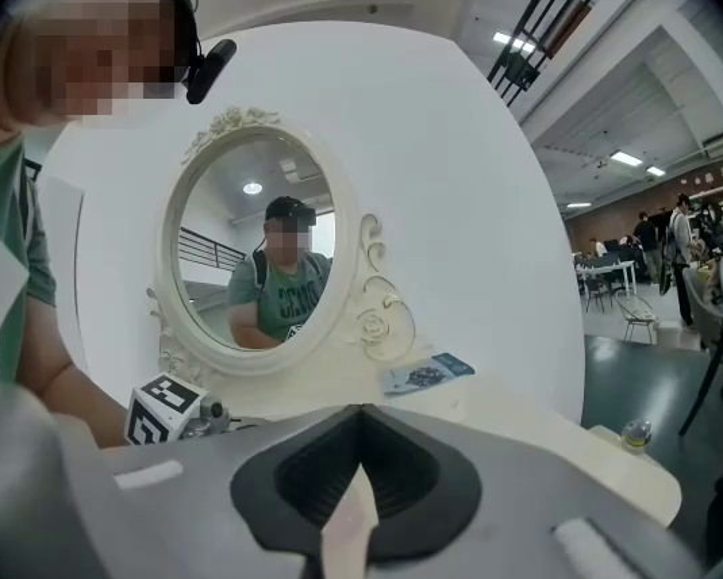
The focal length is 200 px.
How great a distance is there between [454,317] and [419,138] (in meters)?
0.442

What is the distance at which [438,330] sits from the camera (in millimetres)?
409

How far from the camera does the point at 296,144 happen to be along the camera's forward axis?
435 millimetres

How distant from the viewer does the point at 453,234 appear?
16.84 inches

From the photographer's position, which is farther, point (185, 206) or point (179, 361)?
point (185, 206)

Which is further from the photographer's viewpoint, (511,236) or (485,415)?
(511,236)

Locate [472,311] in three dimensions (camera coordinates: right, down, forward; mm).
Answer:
(246, 47, 418)

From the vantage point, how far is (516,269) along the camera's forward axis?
1.438 feet

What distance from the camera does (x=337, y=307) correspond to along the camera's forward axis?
0.405m

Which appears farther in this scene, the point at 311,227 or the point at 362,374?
the point at 311,227

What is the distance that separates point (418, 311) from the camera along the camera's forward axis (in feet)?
1.342

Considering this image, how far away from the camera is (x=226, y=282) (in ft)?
1.449

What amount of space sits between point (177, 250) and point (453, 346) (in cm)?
72.3

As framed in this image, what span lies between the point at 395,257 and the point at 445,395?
0.274 metres

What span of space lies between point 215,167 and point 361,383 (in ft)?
2.203

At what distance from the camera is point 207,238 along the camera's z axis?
1.461ft

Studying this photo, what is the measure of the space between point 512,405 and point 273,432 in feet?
1.780

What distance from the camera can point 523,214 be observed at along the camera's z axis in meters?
0.456

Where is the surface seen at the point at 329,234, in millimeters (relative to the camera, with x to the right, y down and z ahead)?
(-72, -122, 444)

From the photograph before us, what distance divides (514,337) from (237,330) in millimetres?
666

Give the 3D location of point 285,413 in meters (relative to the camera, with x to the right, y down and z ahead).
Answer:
(-0.164, 0.265, 0.379)
